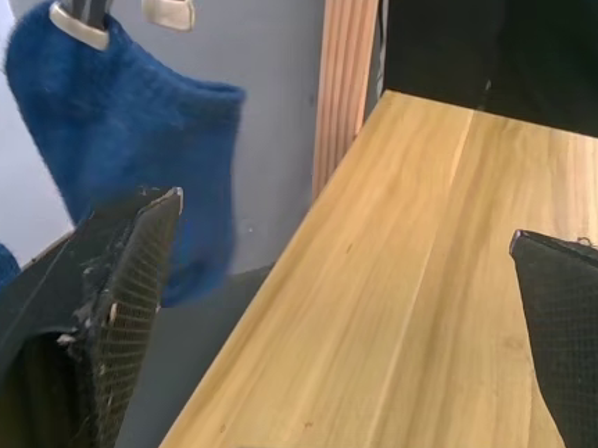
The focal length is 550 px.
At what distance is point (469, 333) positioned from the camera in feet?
1.204

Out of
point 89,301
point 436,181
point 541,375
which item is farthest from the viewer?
point 436,181

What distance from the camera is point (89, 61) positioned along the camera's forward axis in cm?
20.1

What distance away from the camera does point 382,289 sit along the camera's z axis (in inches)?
15.91

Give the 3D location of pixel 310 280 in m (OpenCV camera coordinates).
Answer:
(0.008, 0.043, 0.415)

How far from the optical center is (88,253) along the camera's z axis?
73 mm

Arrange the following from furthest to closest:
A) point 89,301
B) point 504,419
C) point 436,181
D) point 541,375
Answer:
1. point 436,181
2. point 504,419
3. point 541,375
4. point 89,301

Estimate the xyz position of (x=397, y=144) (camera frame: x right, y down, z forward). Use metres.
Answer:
(0.100, -0.081, 0.548)

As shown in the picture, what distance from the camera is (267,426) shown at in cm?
32.7

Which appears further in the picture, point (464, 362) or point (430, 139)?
point (430, 139)

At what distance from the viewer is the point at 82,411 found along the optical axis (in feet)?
0.220

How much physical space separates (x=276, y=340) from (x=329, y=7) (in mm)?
287

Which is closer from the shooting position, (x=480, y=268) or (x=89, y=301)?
(x=89, y=301)

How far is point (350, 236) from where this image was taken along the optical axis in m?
0.449

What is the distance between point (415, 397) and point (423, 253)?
0.132 meters

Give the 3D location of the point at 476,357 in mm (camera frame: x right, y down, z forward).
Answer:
(115, 86, 351)

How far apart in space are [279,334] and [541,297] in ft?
0.967

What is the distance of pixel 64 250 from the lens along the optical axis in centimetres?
7.3

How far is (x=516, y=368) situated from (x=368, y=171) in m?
0.238

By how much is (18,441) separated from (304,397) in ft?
0.958

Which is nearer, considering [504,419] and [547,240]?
[547,240]

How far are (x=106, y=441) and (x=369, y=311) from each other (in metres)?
0.327

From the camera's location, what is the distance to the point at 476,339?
363 millimetres
